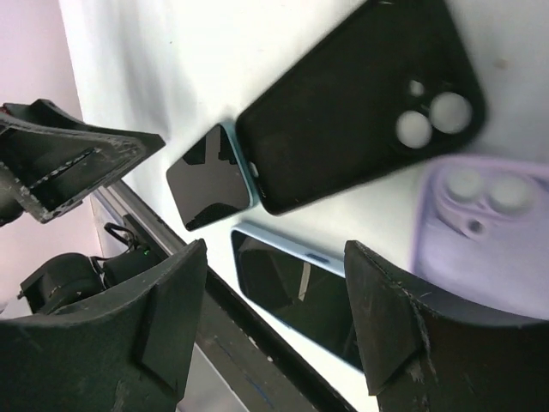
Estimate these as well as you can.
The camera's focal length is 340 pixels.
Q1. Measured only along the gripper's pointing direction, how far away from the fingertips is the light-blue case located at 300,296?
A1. approx. 2.2 centimetres

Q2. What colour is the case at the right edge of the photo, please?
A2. Light purple (lilac)

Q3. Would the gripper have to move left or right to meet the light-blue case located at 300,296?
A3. right

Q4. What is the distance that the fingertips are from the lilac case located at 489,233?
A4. approx. 9.3 centimetres

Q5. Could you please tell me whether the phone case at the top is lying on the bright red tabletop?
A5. The tabletop under that phone case is actually white, not bright red.

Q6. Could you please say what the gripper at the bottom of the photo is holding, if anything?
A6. It doesn't appear to be holding anything, as its two fingers are apart.

